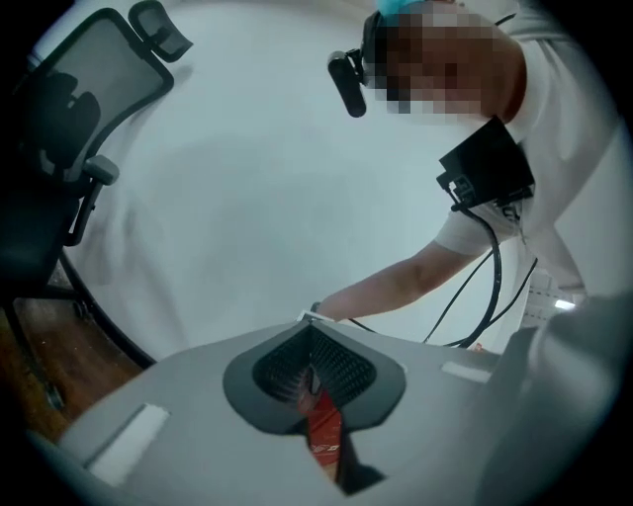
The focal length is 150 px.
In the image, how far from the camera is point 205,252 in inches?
13.72

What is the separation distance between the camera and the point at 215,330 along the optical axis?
1.165 ft

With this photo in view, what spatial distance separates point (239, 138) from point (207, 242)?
33.4cm

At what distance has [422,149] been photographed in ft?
1.766

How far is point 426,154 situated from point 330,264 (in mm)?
706

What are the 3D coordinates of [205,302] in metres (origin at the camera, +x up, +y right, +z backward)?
(-0.144, -0.315, -0.352)

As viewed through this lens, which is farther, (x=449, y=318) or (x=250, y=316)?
(x=449, y=318)

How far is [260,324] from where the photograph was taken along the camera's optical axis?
0.381 m

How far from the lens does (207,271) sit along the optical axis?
0.353 meters

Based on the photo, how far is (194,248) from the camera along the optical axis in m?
0.344

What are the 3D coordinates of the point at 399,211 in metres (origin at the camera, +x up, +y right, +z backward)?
(0.144, 0.295, -0.488)

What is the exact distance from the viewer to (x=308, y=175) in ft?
1.380

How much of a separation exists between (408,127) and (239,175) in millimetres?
783

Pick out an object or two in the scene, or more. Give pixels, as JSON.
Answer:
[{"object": "red box", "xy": [321, 441]}]

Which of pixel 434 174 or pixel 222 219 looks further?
pixel 434 174

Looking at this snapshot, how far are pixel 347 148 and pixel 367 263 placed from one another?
1.290 feet

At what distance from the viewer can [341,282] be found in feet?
1.425
